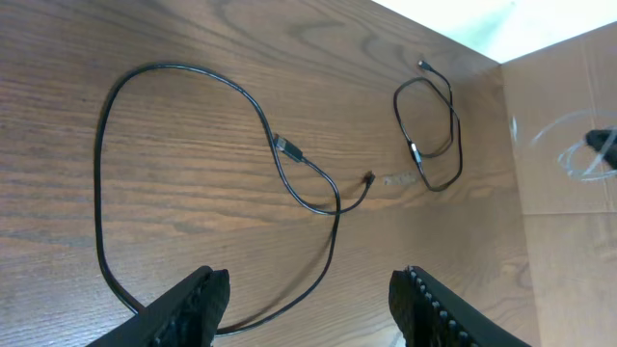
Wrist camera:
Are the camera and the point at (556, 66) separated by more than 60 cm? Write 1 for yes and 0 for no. 1
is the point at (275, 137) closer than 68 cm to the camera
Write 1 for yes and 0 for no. 1
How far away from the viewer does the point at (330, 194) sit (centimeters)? I'd say 41.6 cm.
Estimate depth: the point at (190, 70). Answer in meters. It's roughly 0.320 m from the lens.
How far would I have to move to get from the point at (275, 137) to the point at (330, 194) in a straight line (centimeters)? Best guess: 10.6 cm.
